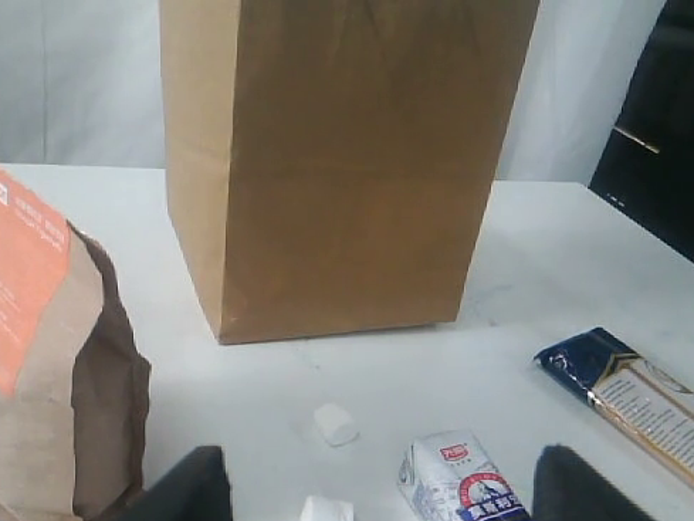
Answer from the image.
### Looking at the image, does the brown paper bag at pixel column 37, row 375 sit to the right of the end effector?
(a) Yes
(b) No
(b) No

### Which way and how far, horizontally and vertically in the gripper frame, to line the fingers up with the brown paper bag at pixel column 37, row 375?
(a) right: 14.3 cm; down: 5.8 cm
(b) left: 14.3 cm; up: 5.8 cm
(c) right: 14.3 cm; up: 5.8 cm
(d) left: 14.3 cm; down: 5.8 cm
(d) left: 14.3 cm; down: 5.8 cm

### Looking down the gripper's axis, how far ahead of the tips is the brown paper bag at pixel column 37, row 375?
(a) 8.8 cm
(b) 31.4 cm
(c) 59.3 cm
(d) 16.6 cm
(d) 16.6 cm

